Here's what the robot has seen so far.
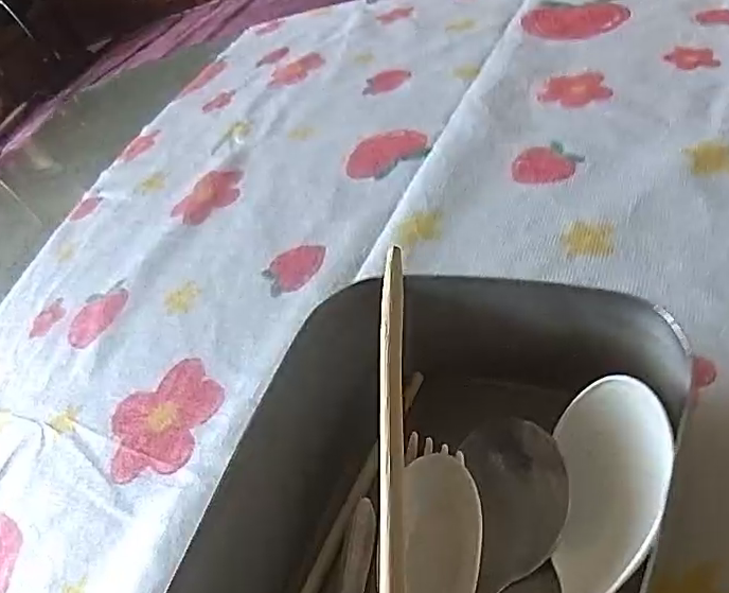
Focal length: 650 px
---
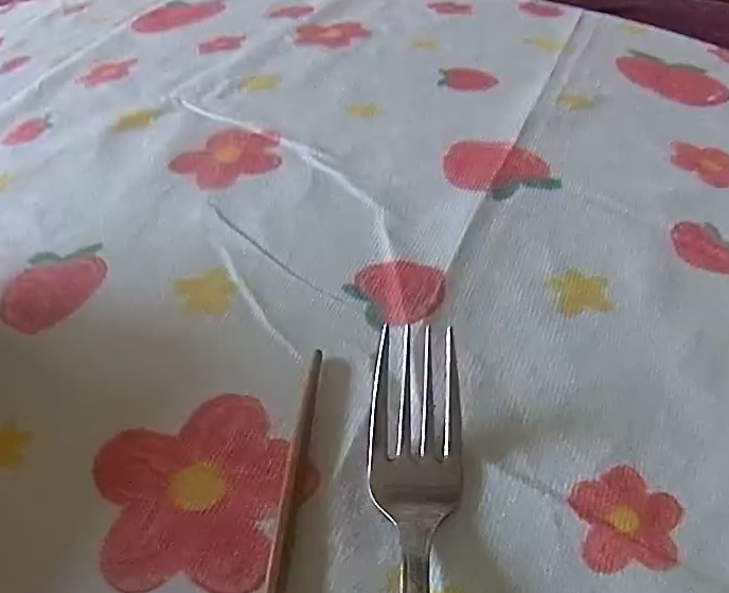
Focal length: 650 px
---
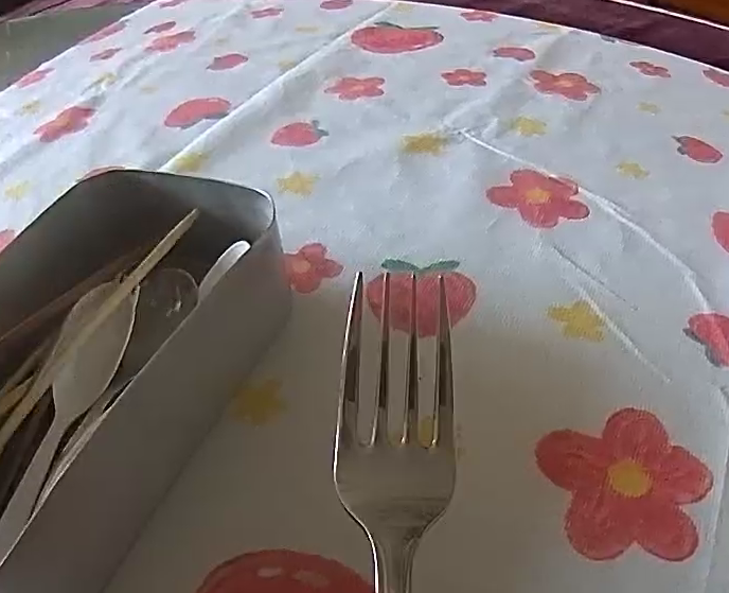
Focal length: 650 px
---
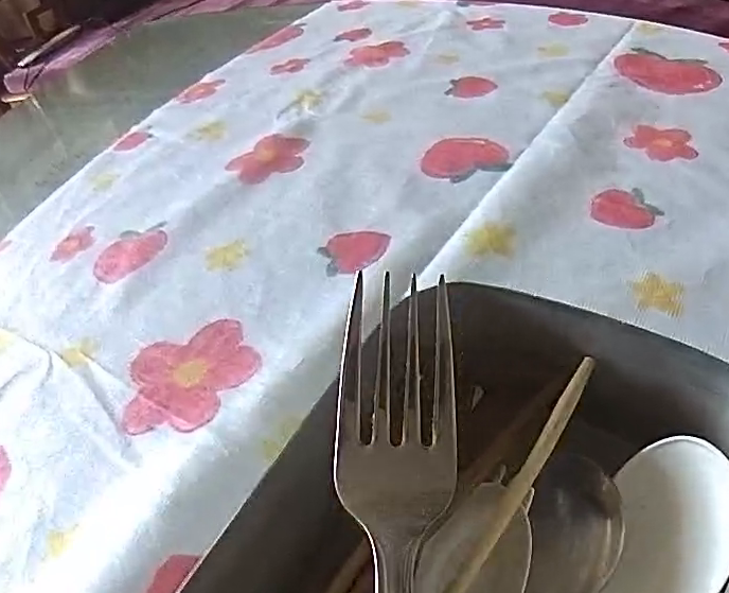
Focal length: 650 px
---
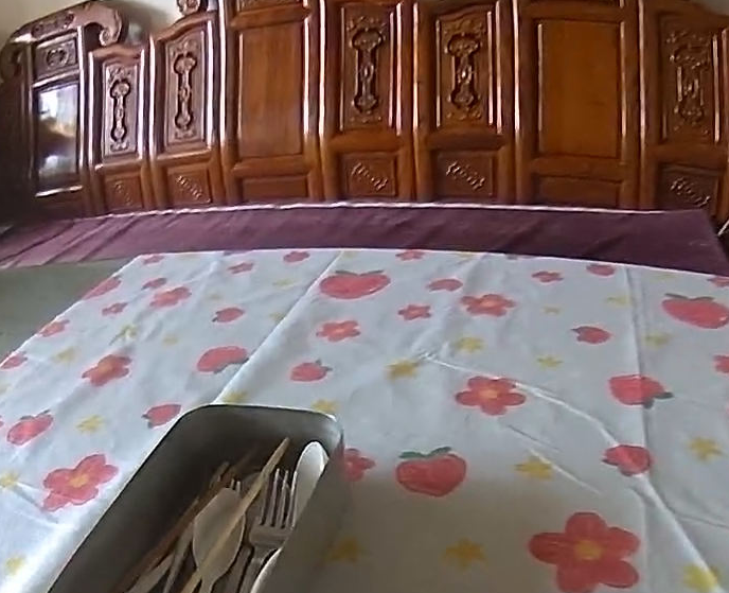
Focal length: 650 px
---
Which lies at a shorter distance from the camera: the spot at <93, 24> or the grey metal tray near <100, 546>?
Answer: The grey metal tray near <100, 546>
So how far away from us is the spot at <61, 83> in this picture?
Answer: 69.0in
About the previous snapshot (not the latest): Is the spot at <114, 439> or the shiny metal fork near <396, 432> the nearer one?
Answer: The shiny metal fork near <396, 432>
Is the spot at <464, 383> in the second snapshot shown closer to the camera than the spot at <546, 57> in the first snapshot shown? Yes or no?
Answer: Yes
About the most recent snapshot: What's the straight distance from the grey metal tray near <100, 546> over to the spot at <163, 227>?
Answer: 49.1in
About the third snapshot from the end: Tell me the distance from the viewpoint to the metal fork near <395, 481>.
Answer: 5.5in
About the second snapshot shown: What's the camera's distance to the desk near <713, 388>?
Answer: 7.9in
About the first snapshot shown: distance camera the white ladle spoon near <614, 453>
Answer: 6.8in
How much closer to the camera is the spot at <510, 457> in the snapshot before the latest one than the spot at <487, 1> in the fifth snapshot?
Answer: 45.4in
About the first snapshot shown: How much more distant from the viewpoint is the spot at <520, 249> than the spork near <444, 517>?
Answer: 4.0in
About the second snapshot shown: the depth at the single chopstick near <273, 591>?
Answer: 6.0in
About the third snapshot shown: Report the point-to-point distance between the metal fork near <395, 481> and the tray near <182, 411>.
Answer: 4.7in
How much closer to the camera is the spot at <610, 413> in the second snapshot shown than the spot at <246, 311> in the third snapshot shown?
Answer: 2.6in
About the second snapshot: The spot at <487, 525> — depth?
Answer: 6.6in
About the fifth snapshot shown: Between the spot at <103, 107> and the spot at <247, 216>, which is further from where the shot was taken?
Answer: The spot at <103, 107>
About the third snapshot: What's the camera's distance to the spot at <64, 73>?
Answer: 24.1in
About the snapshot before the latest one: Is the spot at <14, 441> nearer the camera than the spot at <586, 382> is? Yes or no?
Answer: No
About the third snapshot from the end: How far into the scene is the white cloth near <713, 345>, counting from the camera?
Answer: 10.8in
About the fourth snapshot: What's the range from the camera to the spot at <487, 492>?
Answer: 7.2in
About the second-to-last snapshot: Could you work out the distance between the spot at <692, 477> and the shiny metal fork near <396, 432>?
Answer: 3.5in
